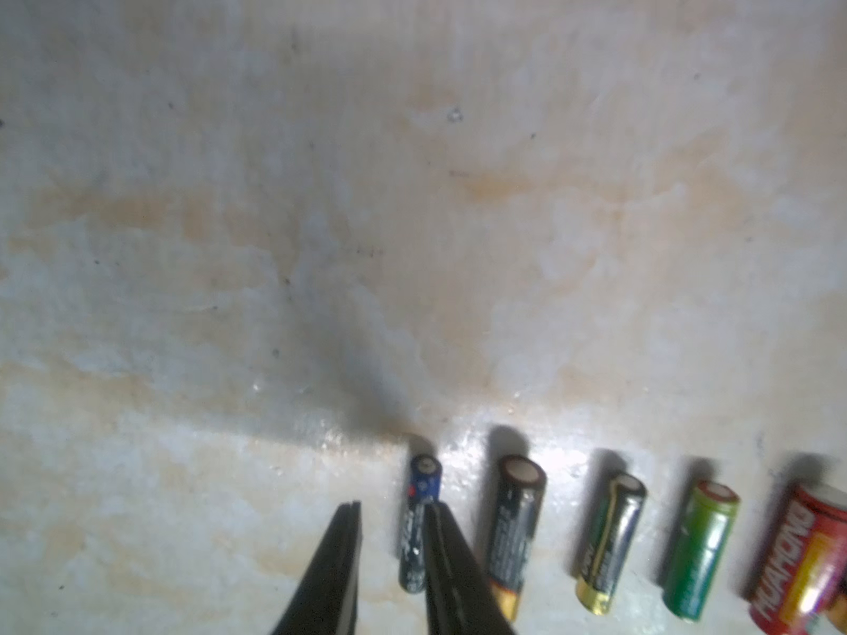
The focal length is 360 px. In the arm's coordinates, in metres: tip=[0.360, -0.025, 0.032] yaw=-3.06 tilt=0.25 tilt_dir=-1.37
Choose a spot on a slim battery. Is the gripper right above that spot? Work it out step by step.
Slim battery: pixel (616, 521)
Where the gripper would land: (402, 489)
Offset right in the picture ≈ 0.063 m
Offset up in the picture ≈ -0.007 m
Picture right, in the arm's axes = (cos(yaw), sin(yaw)) = (cos(-3.06), sin(-3.06)) = (-0.997, -0.082)
Picture up, in the arm's axes = (-sin(yaw), cos(yaw)) = (0.082, -0.997)
Move = offset right × picture right + offset up × picture up = 0.063 × (-0.997, -0.082) + (-0.007) × (0.082, -0.997) = (-0.063, 0.002) m
New position = tip + move = (0.360, -0.025) + (-0.063, 0.002) = (0.297, -0.023) m
Distance to move = √((-0.063)² + 0.002²) = 0.063 m
Lined up (within 0.02 m)? 0.063 ≥ 0.02, so no
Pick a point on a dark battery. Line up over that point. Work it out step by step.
Dark battery: pixel (521, 474)
Where the gripper would land: (402, 489)
Offset right in the picture ≈ 0.034 m
Offset up in the picture ≈ 0.007 m
Picture right, in the arm's axes = (cos(yaw), sin(yaw)) = (cos(-3.06), sin(-3.06)) = (-0.997, -0.082)
Picture up, in the arm's axes = (-sin(yaw), cos(yaw)) = (0.082, -0.997)
Move = offset right × picture right + offset up × picture up = 0.034 × (-0.997, -0.082) + 0.007 × (0.082, -0.997) = (-0.033, -0.010) m
New position = tip + move = (0.360, -0.025) + (-0.033, -0.010) = (0.327, -0.035) m
Distance to move = √((-0.033)² + (-0.010)²) = 0.034 m
Lined up before moving (within 0.02 m)? 0.034 ≥ 0.02, so no
